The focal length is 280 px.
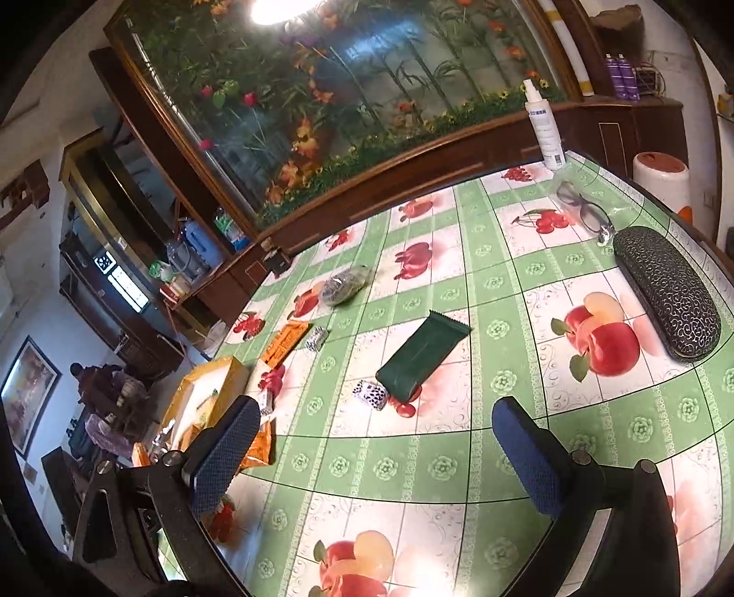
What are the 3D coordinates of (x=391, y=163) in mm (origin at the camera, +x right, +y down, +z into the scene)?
(70, -652, 1082)

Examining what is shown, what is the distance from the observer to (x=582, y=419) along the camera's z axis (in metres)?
0.149

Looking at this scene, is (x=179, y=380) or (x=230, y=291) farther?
(x=179, y=380)

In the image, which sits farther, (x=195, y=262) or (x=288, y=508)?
(x=195, y=262)

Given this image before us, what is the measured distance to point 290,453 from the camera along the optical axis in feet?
0.878

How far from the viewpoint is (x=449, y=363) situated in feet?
0.820

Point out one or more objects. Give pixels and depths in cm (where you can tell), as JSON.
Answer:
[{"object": "dark green packet", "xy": [421, 356], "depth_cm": 26.3}, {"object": "small patterned candy", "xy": [373, 393], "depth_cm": 24.9}, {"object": "white spray bottle", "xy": [543, 126], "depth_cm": 33.2}, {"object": "black glasses case", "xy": [668, 291]}]

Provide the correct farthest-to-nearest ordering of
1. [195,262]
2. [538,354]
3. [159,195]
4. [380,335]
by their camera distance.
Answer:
1. [159,195]
2. [195,262]
3. [380,335]
4. [538,354]

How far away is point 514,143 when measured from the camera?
3.011 feet

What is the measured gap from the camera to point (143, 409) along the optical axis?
2.363m

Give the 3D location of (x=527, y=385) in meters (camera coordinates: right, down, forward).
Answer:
(0.120, 0.054, 0.194)

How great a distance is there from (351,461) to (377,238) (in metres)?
0.410

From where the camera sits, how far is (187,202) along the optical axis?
129.6 centimetres

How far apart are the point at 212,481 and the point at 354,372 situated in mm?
244

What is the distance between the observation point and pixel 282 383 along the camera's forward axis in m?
0.361

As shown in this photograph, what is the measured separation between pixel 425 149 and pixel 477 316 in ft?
3.328

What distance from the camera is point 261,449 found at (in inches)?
10.99

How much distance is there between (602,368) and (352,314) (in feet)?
1.012
